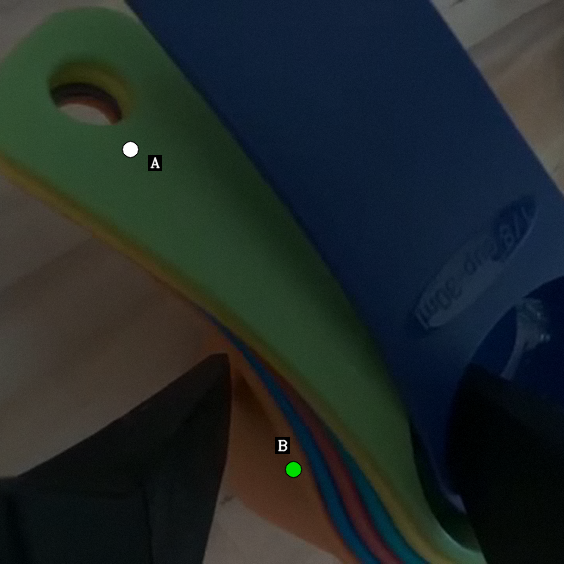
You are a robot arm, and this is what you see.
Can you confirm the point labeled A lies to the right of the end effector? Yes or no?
no
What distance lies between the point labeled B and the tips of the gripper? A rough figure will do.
2 centimeters
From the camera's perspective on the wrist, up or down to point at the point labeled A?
up
